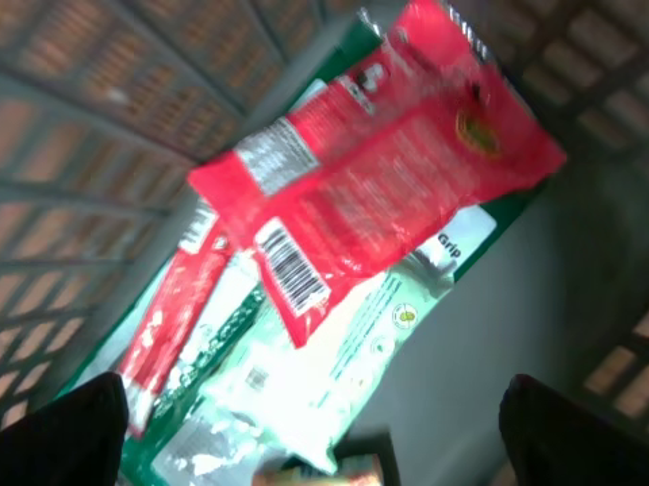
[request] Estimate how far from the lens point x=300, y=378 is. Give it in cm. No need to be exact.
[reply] Roughly 22 cm.
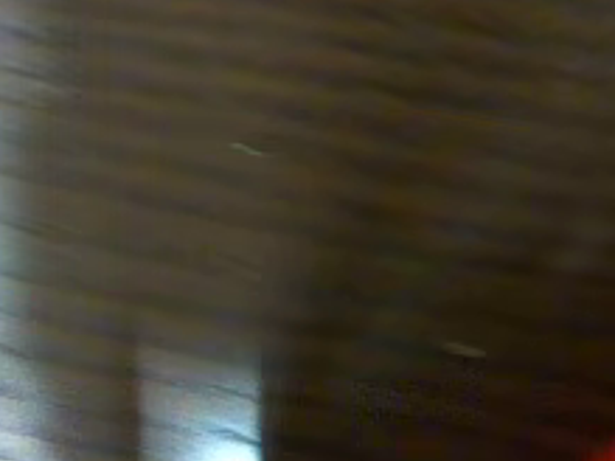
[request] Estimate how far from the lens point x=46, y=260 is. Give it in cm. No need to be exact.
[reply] Roughly 9 cm.
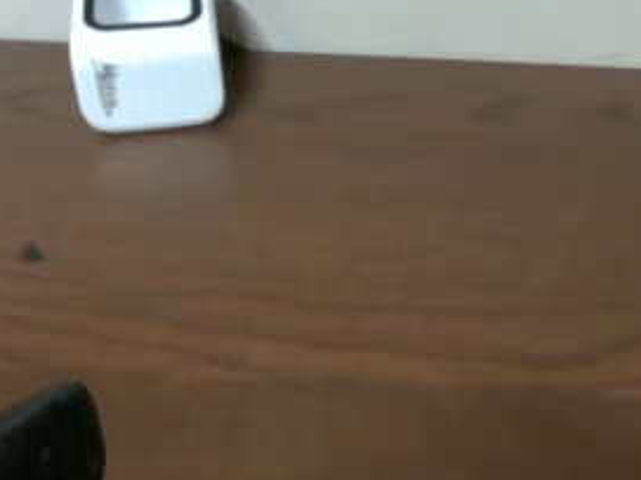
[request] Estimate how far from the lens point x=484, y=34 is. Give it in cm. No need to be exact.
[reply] Roughly 57 cm.
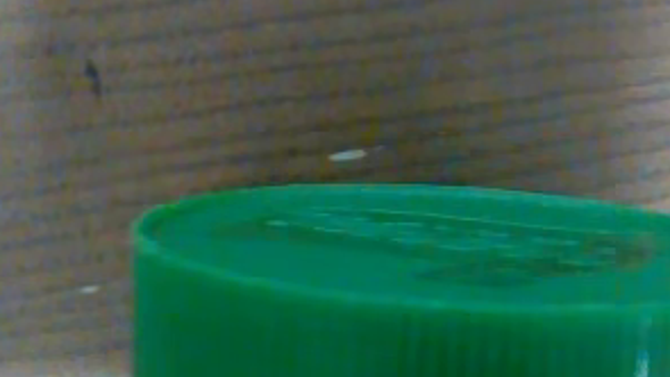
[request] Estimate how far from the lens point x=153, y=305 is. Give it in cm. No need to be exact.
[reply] Roughly 8 cm.
